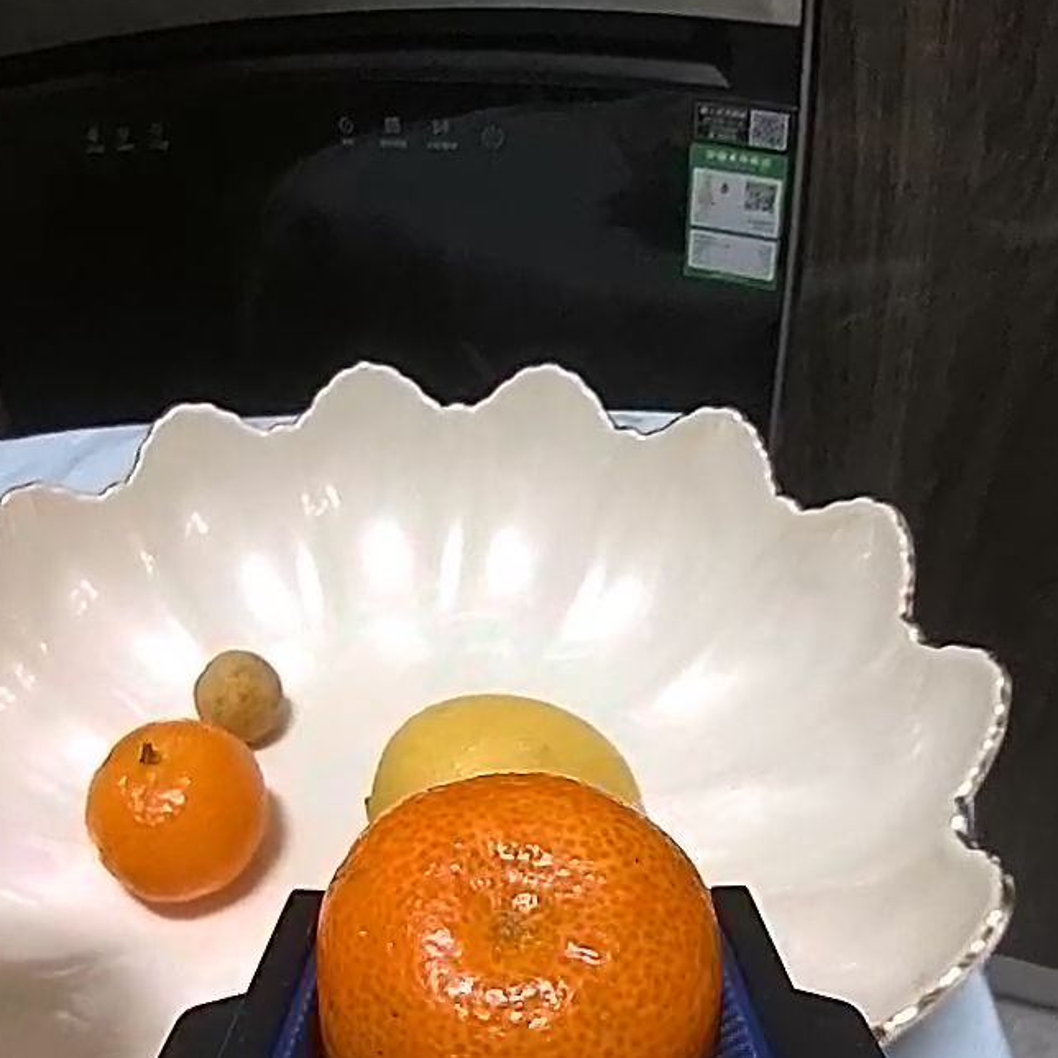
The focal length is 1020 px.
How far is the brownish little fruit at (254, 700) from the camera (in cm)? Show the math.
Real size ≈ 2.8 cm
Edge pixels: (201, 672), (290, 719)
Apparent size = √((290 − 201)² + (719 − 672)²) = 101 px
Depth = focal length × real size ÷ apparent size = 1020 × 2.8 ÷ 101 = 28.3 cm
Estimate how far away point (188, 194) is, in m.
0.526
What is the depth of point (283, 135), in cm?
47.9
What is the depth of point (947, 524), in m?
0.470
